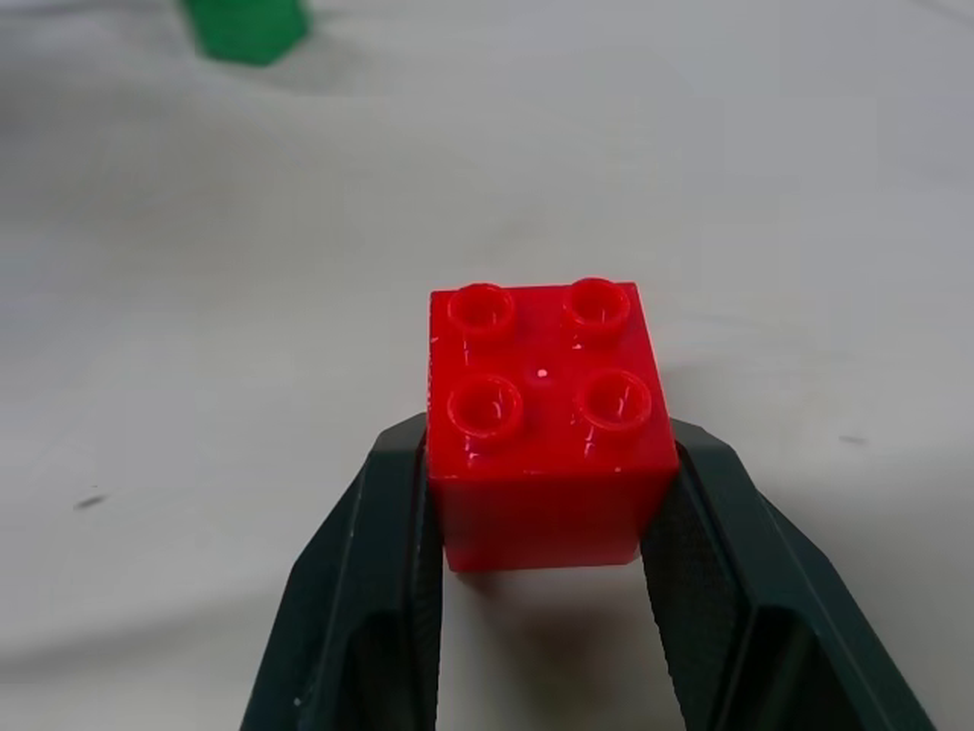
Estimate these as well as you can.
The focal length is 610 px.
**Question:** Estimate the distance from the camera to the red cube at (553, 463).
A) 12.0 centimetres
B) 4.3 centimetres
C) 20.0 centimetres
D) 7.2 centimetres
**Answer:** D

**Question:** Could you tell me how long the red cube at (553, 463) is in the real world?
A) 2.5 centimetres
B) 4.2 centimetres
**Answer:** B

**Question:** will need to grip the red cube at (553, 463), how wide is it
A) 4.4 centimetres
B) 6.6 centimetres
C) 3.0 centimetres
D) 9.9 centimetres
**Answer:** C

